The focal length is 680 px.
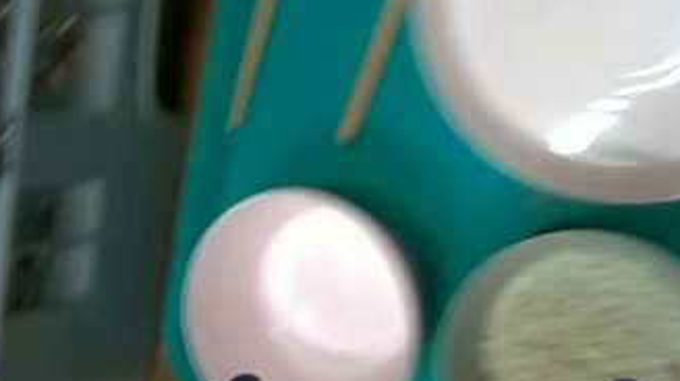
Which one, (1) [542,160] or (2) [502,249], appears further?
(2) [502,249]

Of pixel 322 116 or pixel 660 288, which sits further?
pixel 322 116

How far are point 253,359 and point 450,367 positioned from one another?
105 millimetres

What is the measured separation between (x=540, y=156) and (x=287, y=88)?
5.56 inches

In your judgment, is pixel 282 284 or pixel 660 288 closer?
pixel 660 288

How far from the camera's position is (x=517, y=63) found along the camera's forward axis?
0.300 meters

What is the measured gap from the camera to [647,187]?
0.272 metres

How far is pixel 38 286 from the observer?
33.8 centimetres

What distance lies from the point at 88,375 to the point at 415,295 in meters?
0.188

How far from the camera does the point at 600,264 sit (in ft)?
0.932

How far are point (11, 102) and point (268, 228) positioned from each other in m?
0.123

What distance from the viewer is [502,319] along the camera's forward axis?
0.300 metres

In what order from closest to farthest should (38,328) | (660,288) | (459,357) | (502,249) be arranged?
(660,288) → (459,357) → (502,249) → (38,328)

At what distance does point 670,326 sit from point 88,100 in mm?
286

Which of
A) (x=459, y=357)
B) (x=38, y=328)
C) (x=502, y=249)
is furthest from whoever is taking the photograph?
(x=38, y=328)

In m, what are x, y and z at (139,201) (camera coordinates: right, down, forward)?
(-0.105, 0.006, 0.378)

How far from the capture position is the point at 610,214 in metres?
0.290

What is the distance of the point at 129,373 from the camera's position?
1.323 ft

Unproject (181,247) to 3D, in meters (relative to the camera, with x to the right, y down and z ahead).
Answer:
(-0.086, 0.031, 0.390)

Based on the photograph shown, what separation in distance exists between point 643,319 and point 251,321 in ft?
0.620

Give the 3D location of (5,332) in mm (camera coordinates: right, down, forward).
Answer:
(-149, 64, 328)

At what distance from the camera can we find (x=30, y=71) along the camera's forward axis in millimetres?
307

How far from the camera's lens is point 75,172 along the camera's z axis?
1.115 feet
